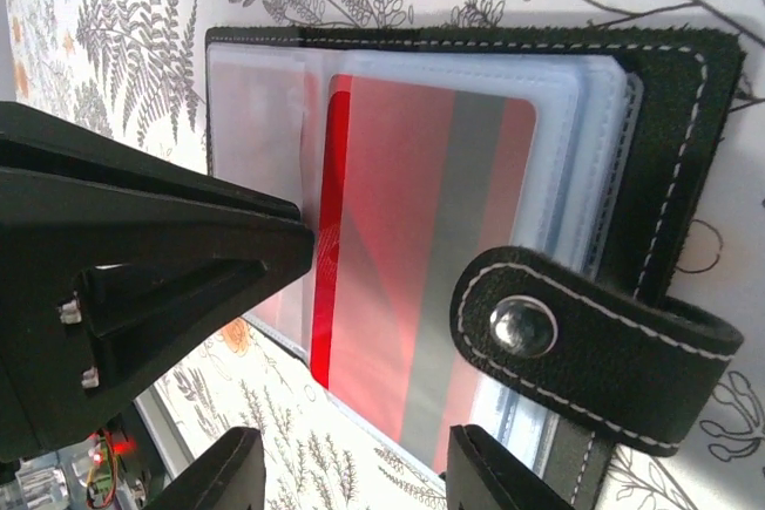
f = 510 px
Using clock directions with 12 straight ahead, is the black card holder at (x=686, y=60) nearer 3 o'clock or 9 o'clock for someone behind the camera facing the same way?
3 o'clock

In photo terms, if a rope tied to the black card holder at (x=686, y=60) is pulled rightwards, does the black card holder at (x=686, y=60) move away from the centre or toward the centre?
away from the centre

